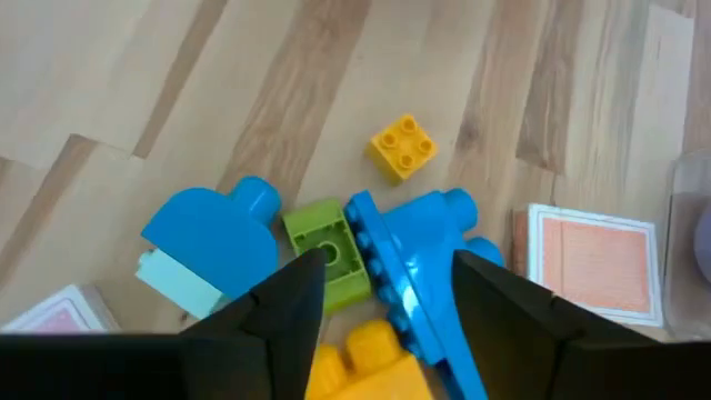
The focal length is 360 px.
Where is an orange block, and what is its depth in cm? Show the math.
Position in the image: (401, 148)
Opposite edges: (379, 167), (422, 130)
Size in pixels = √((422 - 379)² + (167 - 130)²) = 57 px
Actual size ≈ 3.5 cm
Depth = focal length × actual size / size in pixels = 360 × 3.5 / 57 = 22.1 cm
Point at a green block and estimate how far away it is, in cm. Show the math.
Position in the image: (317, 226)
Opposite edges: (309, 206), (348, 304)
Size in pixels = √((348 - 309)² + (304 - 206)²) = 105 px
Actual size ≈ 5.8 cm
Depth = focal length × actual size / size in pixels = 360 × 5.8 / 105 = 19.9 cm
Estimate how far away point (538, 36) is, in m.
0.279
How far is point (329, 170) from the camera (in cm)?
22.9
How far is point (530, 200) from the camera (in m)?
0.247
